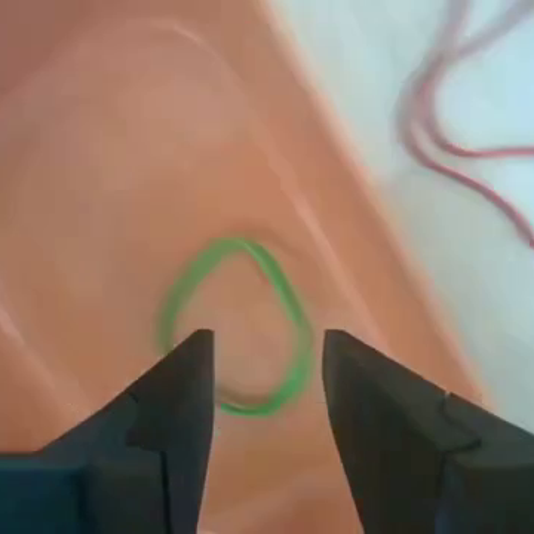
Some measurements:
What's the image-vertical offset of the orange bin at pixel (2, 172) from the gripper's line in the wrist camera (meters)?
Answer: 0.028 m up
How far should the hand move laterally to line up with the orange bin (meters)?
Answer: 0.085 m to the left
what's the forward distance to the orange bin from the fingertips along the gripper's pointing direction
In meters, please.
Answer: 0.068 m
